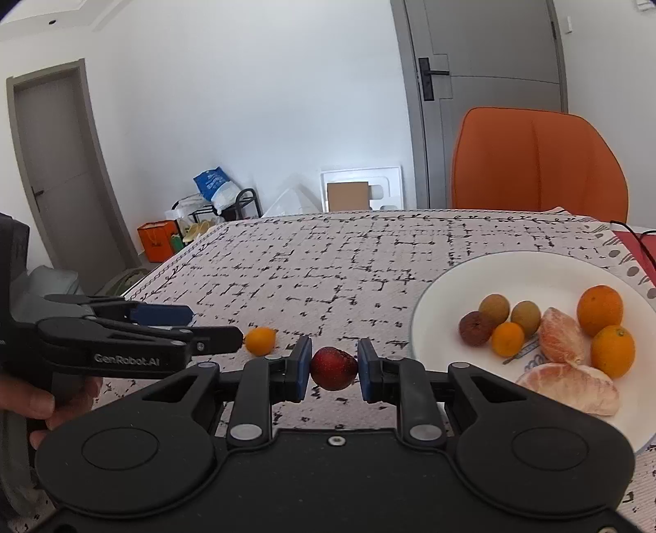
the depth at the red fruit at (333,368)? 11.7 centimetres
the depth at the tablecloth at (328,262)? 35.1 centimetres
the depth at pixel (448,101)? 129.4 centimetres
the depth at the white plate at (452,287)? 22.7 centimetres
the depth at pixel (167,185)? 206.3 centimetres
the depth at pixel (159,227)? 211.9 centimetres
